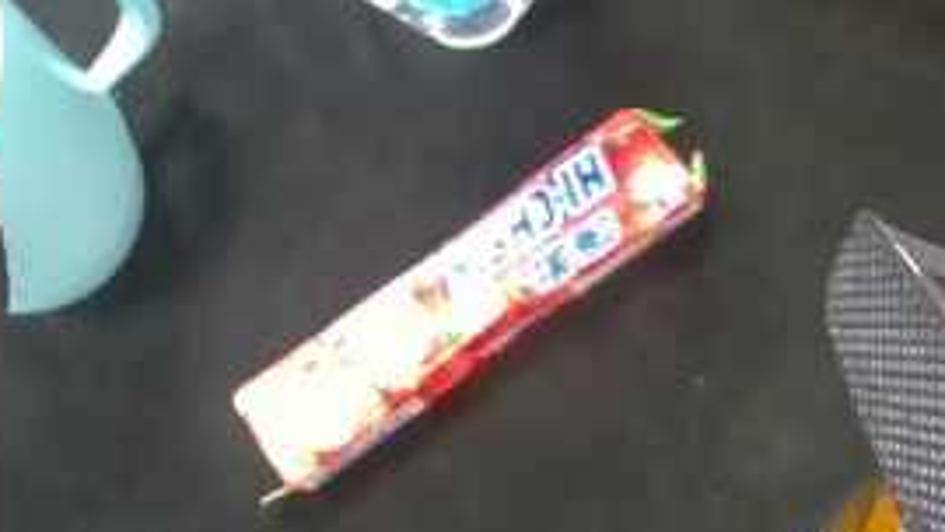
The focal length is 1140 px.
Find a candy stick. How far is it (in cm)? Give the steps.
Pixel: (470, 299)
Endpoints: (259, 448), (674, 149)
Size in the image = √((674 − 259)² + (448 − 149)²) = 511 px
Real size ≈ 12.8 cm
Depth = focal length × real size ÷ size in the image = 1140 × 12.8 ÷ 511 = 28.6 cm
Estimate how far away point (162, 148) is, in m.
0.338
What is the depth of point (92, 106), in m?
0.305
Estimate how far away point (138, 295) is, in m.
0.328
